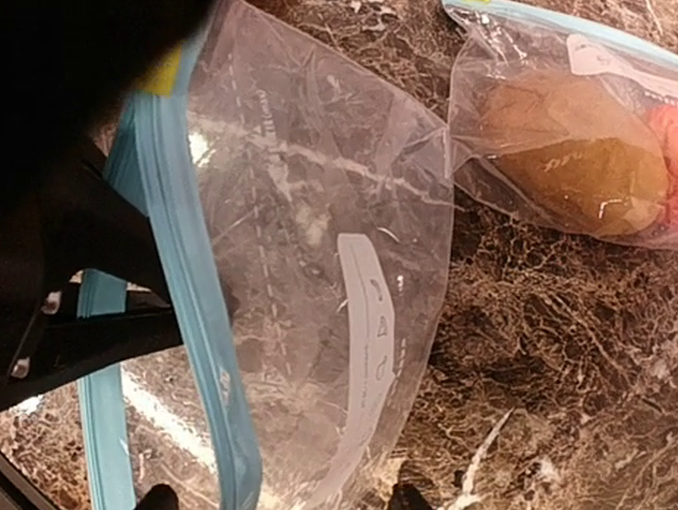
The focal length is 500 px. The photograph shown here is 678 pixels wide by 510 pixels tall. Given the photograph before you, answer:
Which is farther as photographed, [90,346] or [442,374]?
[442,374]

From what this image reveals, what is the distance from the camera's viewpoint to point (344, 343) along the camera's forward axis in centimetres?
22.1

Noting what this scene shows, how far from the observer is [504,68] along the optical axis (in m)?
0.212

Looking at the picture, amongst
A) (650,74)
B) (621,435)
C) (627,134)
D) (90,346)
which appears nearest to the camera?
(90,346)

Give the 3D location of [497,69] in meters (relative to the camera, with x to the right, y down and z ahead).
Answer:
(0.074, -0.084, 0.213)

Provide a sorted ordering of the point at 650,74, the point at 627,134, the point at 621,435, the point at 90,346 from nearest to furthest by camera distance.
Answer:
the point at 90,346, the point at 627,134, the point at 650,74, the point at 621,435

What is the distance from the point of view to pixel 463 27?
0.230m

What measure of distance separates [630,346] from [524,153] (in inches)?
4.82

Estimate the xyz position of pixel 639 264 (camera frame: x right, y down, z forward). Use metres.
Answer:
(0.157, 0.005, 0.231)

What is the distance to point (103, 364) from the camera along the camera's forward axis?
0.380 ft

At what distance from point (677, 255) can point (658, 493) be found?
128 millimetres

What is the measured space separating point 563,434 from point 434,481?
68 millimetres

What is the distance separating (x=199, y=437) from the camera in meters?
0.214

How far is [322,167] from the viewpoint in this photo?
0.229 meters

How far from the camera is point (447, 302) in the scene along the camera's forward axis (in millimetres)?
226

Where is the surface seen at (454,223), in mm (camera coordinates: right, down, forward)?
(54, -15, 230)

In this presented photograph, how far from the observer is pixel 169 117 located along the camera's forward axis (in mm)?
97

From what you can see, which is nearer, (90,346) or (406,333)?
(90,346)

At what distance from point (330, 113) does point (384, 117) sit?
0.085 ft

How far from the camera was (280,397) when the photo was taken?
21.6 centimetres

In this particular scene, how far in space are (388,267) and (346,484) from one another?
0.101 m

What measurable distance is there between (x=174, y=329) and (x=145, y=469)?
125 millimetres
